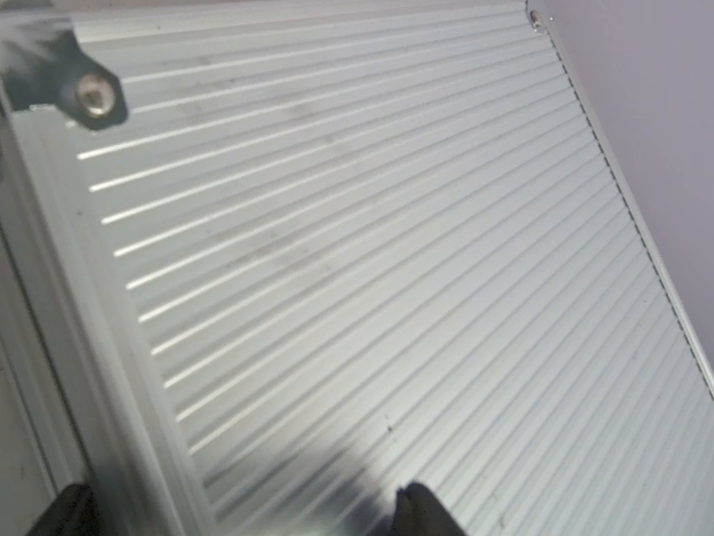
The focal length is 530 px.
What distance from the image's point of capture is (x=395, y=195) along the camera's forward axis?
12.7 cm

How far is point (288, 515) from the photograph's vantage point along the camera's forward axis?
0.089 m

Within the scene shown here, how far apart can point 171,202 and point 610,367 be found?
143mm

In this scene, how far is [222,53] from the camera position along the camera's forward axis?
0.100 meters

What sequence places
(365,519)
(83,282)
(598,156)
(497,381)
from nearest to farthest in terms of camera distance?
(83,282)
(365,519)
(497,381)
(598,156)

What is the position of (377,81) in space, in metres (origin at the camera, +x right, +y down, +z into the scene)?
(0.004, -0.044, 0.133)

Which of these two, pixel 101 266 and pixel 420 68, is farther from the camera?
pixel 420 68

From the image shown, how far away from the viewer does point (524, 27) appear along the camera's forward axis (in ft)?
0.678

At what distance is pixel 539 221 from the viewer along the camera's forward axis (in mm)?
173

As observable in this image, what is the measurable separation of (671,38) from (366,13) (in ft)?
1.426

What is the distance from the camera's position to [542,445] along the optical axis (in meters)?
0.142

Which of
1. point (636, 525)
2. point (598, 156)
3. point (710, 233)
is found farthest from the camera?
point (710, 233)

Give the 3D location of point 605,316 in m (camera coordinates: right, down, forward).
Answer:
(0.074, 0.013, 0.185)

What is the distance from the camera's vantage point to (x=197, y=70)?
0.095 metres

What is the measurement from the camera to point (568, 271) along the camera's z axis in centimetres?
17.7

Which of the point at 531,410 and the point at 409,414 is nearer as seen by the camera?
the point at 409,414

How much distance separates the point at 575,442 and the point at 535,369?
0.78 inches

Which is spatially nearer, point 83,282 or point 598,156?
point 83,282

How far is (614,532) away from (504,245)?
0.233 ft

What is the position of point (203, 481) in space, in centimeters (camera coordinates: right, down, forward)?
(-2.4, 3.0, 7.9)

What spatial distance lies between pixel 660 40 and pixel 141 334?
1.717ft

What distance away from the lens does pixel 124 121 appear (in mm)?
82

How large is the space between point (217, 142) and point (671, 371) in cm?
17.9
